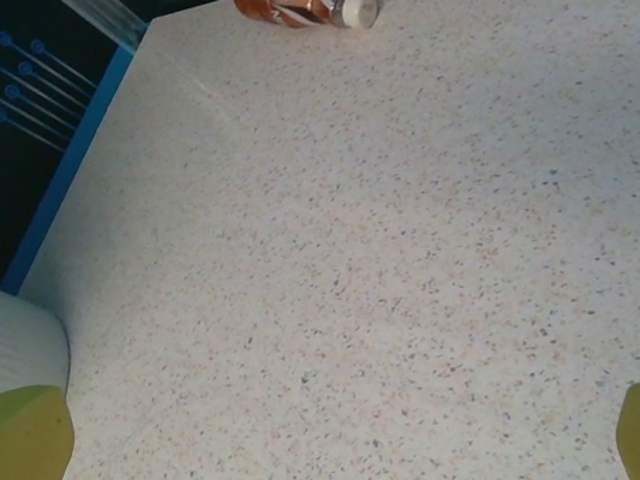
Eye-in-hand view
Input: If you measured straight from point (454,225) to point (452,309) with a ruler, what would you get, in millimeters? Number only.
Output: 60
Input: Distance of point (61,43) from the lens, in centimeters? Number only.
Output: 76.6
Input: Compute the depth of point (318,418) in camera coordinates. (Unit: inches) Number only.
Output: 15.0
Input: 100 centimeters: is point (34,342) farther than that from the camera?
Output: No
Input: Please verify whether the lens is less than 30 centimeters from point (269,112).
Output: No
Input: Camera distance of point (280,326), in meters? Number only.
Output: 0.431
